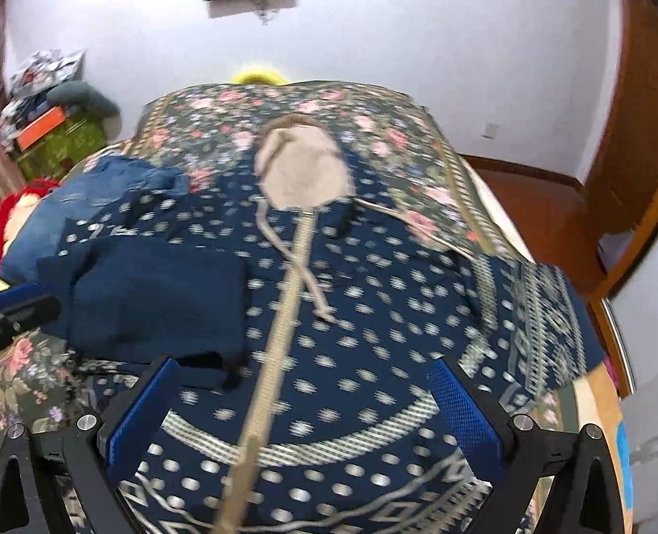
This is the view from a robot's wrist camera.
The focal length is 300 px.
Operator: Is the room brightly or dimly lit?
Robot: The room is fairly brightly lit, with the pale wall clearly visible.
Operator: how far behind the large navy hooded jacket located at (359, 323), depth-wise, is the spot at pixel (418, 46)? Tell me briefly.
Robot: Depth difference is 81.9 cm.
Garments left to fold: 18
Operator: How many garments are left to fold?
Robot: There are 18 garments left to fold.
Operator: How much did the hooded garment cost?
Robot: Can't tell from the photo.
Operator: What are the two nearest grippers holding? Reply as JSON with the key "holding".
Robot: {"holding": null}
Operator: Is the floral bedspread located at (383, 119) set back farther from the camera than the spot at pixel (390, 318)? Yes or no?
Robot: Yes
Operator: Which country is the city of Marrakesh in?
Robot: Marrakesh is in Morocco.
